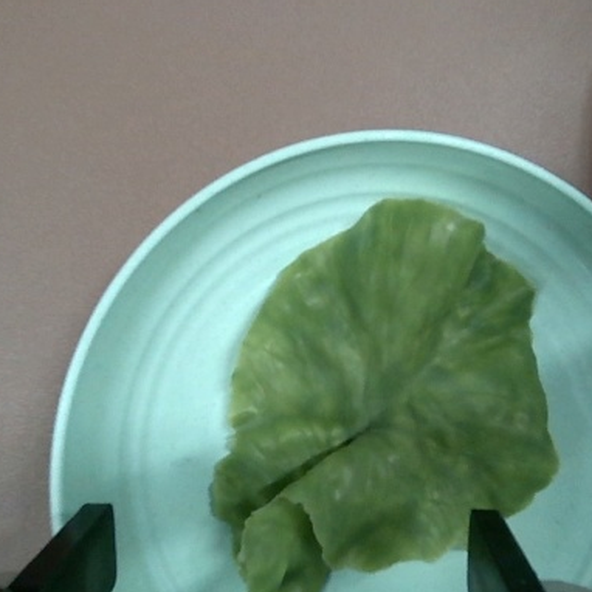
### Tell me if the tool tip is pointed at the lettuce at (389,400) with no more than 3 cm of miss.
No

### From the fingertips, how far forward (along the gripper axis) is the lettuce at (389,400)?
0.029 m

